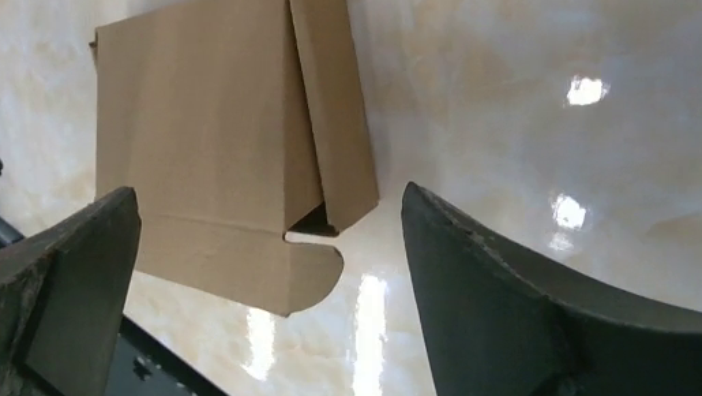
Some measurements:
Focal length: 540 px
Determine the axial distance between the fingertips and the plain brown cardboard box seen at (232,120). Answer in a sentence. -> The gripper's remaining advance to be level with the plain brown cardboard box seen at (232,120) is 3.9 cm.
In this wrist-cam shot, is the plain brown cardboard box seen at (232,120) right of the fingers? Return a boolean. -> false
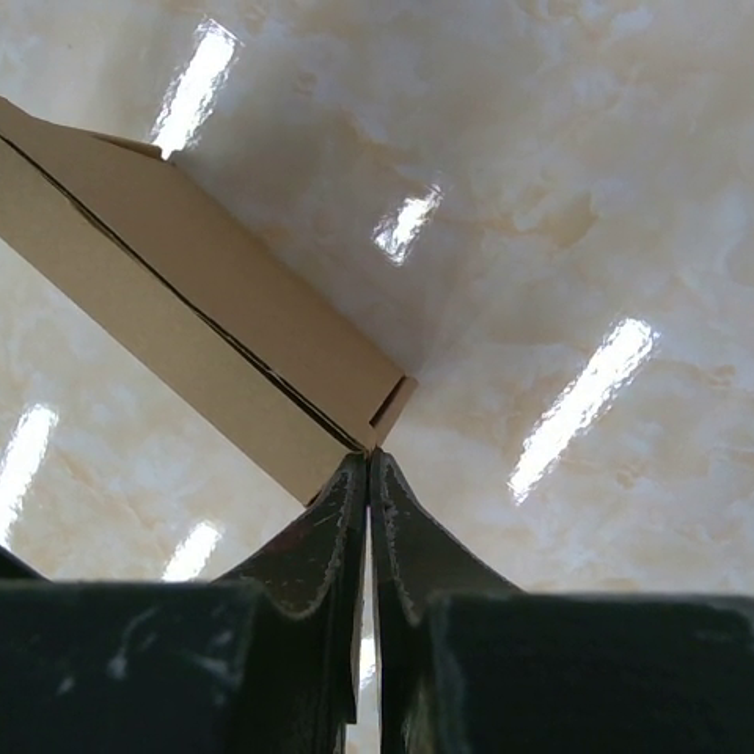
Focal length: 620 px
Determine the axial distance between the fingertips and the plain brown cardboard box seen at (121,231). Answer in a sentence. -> The gripper's remaining advance to be level with the plain brown cardboard box seen at (121,231) is 5.1 cm.
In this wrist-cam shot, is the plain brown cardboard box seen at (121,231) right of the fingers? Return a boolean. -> false
